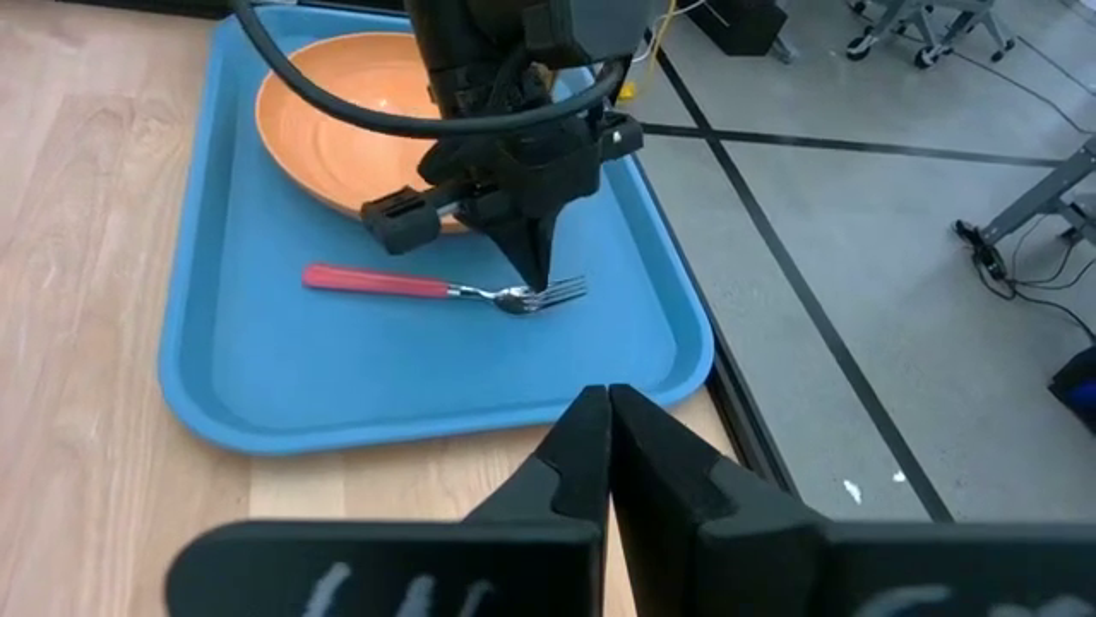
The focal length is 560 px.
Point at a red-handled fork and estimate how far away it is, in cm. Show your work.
Location: (435, 287)
Edge pixels: (301, 283), (578, 298)
Span in the image = sqrt((578 - 301)^2 + (298 - 283)^2) = 277 px
True span: about 19.4 cm
Distance = focal length * true span / span in the image = 560 * 19.4 / 277 = 39.2 cm
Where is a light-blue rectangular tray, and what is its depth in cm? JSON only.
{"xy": [257, 386], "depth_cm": 32.3}
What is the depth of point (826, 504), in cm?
135.3
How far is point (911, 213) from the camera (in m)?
2.259
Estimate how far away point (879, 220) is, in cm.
217.2
